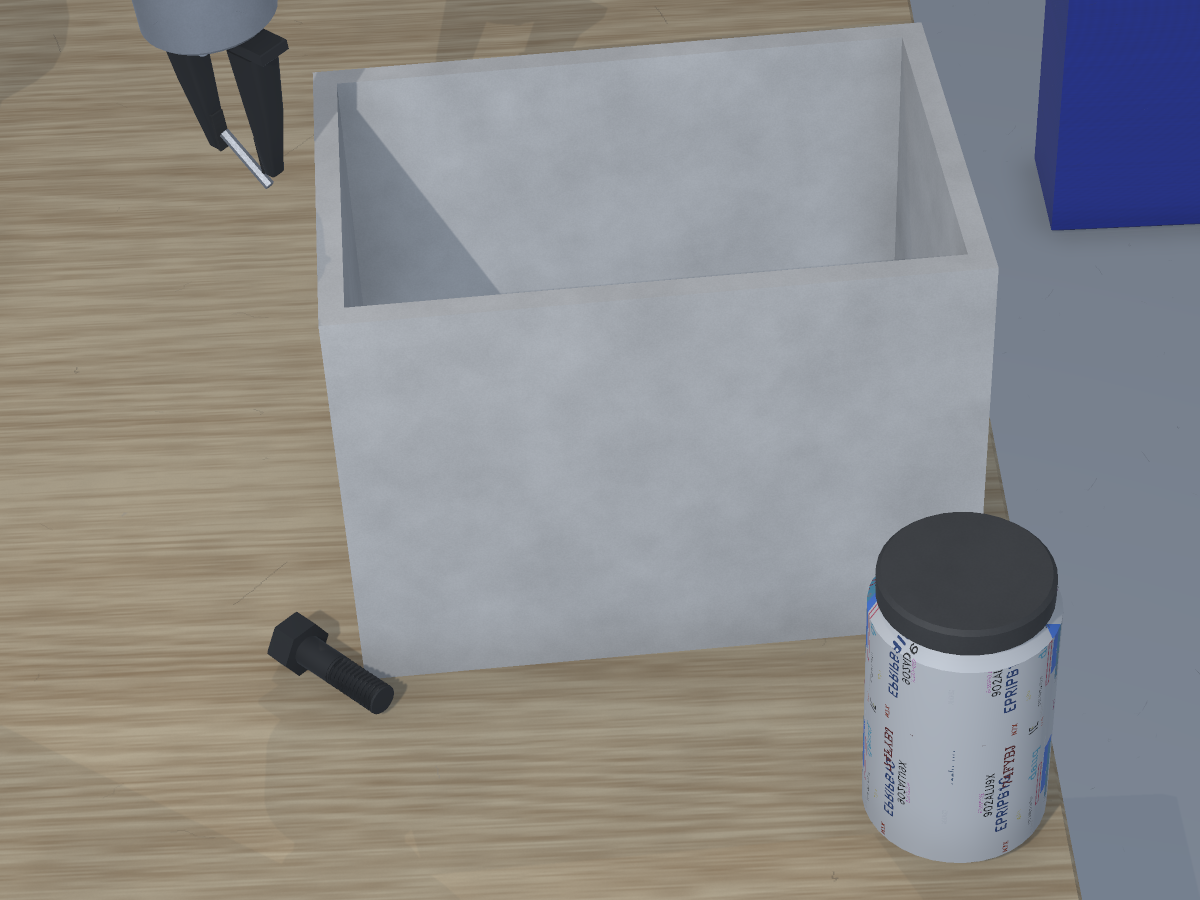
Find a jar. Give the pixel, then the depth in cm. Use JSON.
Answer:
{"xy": [960, 686], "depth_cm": 122.8}

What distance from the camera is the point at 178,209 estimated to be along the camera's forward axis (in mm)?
1711

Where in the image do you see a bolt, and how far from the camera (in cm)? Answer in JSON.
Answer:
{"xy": [326, 663], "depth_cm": 139.5}

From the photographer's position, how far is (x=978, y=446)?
1.35m

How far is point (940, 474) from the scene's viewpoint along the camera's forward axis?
1.36 metres

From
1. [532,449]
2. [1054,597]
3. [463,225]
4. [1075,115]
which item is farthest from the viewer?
[1075,115]

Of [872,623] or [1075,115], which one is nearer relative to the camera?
[872,623]

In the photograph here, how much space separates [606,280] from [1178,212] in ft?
5.29

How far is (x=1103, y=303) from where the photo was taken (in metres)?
2.92

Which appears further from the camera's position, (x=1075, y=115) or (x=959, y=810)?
(x=1075, y=115)

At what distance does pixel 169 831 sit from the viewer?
134.3 centimetres

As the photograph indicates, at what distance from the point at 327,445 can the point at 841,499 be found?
31.8cm

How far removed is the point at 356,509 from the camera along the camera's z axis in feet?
4.39

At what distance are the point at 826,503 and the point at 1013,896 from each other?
0.665 ft

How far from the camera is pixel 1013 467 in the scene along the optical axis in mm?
2736

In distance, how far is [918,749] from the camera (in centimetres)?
126.1

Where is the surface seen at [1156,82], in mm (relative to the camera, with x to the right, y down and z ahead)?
(554, -366, 2888)

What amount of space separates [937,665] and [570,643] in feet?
0.79

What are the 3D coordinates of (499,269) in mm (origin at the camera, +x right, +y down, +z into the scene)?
(-52, -93, 1492)
